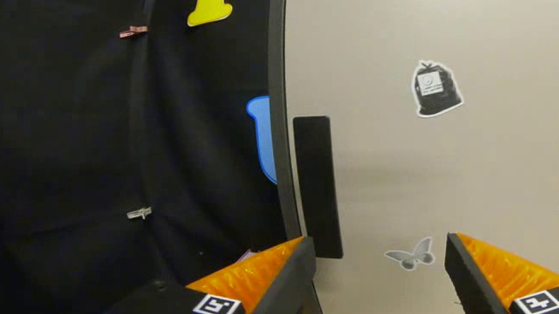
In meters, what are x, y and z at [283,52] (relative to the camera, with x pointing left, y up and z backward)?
(0.001, 0.112, -0.251)

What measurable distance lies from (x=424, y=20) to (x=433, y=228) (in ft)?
0.716

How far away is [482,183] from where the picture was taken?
19.5 centimetres

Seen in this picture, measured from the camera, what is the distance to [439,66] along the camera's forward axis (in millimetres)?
188

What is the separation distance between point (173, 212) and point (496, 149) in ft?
3.007

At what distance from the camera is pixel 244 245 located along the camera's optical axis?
869 mm

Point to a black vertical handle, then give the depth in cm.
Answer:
(318, 186), 26.4 cm

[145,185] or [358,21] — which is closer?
[358,21]

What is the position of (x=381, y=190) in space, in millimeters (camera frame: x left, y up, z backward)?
(-89, -36, -238)

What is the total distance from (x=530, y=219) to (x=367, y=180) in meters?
0.167

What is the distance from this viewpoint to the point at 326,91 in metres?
0.239

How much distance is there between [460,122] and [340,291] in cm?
25.5

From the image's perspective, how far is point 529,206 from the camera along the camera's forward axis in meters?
0.177

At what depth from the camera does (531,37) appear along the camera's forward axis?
0.141 m

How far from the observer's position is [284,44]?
250mm

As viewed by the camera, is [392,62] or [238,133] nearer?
[392,62]

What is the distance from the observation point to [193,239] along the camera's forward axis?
0.885m

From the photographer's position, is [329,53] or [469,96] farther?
[329,53]

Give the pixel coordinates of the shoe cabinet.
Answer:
(459, 114)
